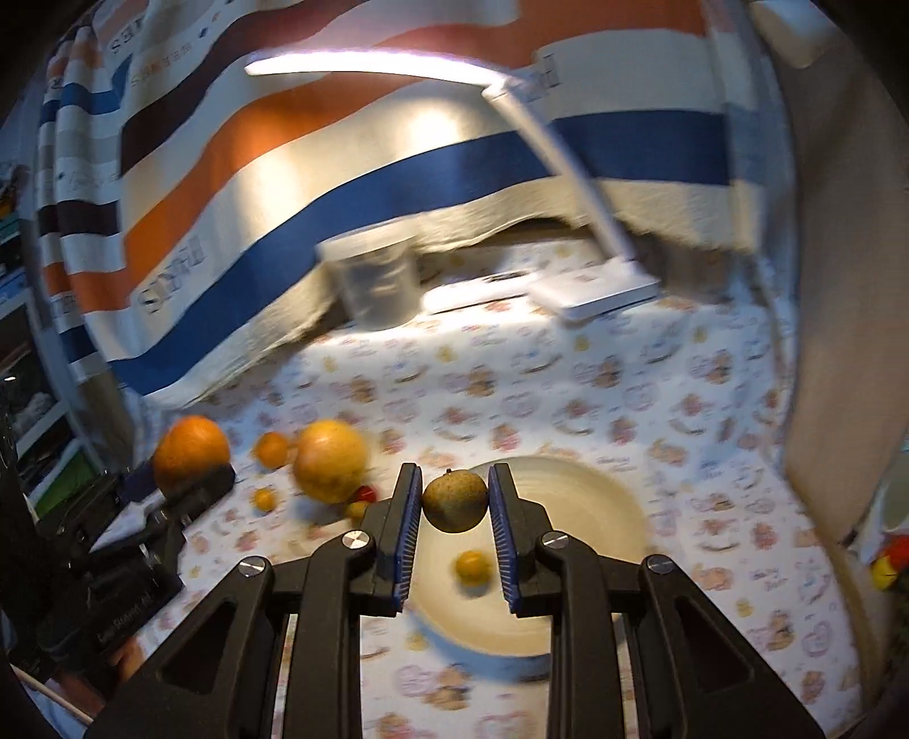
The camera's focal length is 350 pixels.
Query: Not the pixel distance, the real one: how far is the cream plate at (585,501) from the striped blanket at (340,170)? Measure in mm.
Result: They're about 435 mm apart.
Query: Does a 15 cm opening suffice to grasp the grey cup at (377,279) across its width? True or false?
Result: True.
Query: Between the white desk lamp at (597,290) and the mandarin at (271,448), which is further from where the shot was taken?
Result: The mandarin is more distant.
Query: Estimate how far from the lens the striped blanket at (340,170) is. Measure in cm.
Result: About 33 cm.
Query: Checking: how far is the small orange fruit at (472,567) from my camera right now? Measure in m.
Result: Depth: 0.23 m.
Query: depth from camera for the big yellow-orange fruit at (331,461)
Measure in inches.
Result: Roughly 12 in from the viewpoint.
